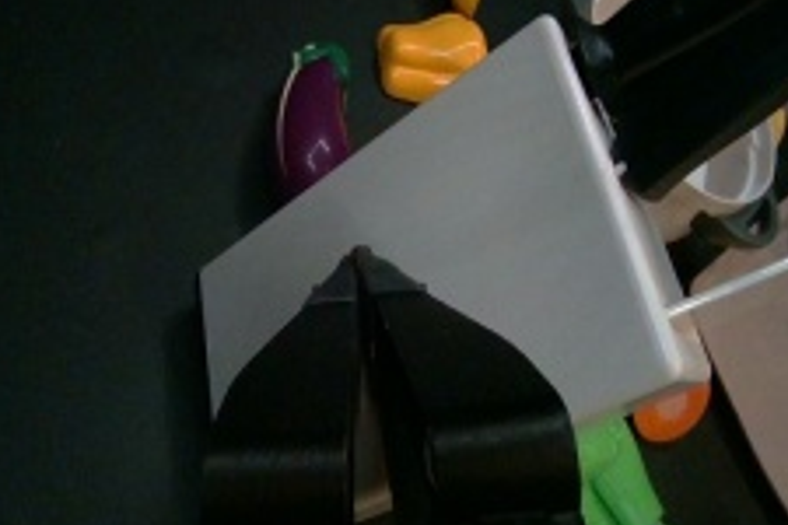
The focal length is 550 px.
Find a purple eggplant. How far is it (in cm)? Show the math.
Pixel: (313, 141)
Opposite edges: (278, 122), (344, 122)
Size in pixels = 344 − 278 = 66 px
Actual size ≈ 2.8 cm
Distance = focal length × actual size ÷ size in pixels = 550 × 2.8 ÷ 66 = 23.3 cm
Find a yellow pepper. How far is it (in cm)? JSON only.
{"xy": [418, 64], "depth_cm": 28.7}
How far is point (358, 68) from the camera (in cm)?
29.1
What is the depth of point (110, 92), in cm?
24.2
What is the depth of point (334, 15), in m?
0.299
